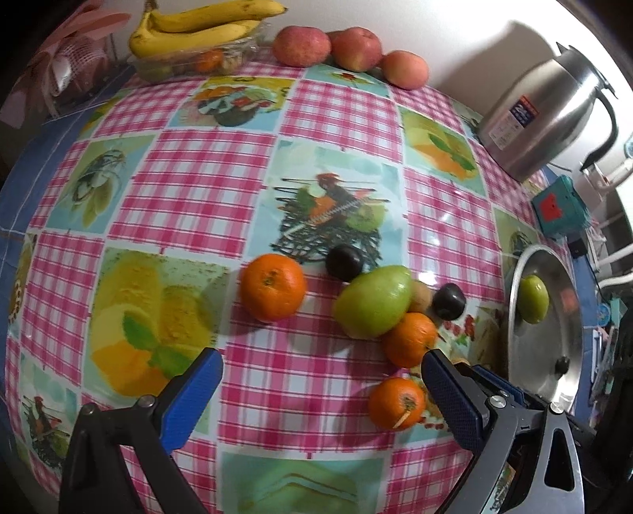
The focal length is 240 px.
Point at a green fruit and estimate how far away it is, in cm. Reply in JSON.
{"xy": [376, 299], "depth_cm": 13.1}
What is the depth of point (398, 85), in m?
0.264
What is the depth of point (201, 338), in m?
0.141
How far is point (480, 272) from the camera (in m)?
0.200
